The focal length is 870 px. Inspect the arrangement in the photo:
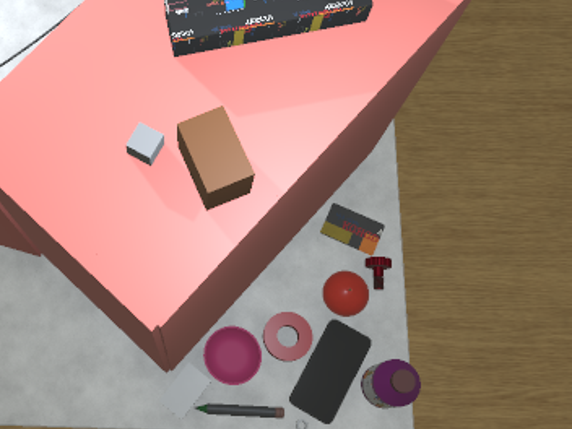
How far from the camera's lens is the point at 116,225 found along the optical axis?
77.4 centimetres

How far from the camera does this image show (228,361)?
131.8cm

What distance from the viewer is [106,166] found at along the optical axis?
0.786 m

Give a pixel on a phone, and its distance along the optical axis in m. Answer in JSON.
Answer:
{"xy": [330, 371], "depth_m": 1.328}

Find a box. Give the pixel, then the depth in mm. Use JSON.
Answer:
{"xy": [267, 8], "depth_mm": 802}

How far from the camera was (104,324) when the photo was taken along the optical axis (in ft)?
4.309

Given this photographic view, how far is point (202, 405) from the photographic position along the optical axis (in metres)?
1.294

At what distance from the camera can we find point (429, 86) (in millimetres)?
2369

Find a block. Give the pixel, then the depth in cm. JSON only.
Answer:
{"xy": [215, 158], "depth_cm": 73.5}

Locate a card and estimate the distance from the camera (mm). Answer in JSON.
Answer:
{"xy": [353, 229], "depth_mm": 1391}

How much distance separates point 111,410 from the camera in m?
1.285
